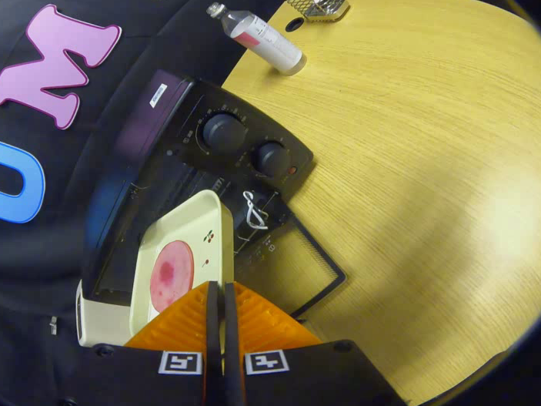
<question>How much is the distance from the black toaster oven at (197, 159) to the spot at (148, 167)? Reply in plain English.</question>
<answer>Roughly 4.3 cm.</answer>
<question>Could you estimate how far the bottle is from the camera? Reply in plain English.</question>
<answer>Somewhere near 30.4 cm.</answer>
